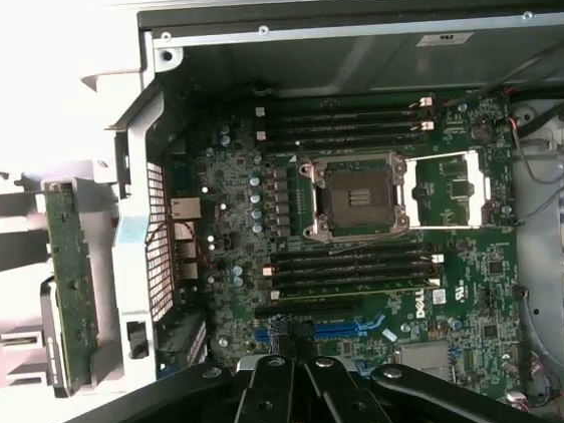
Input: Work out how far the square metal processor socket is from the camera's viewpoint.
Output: 35.4 centimeters
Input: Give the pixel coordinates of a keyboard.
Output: The camera can't see the keyboard from here.
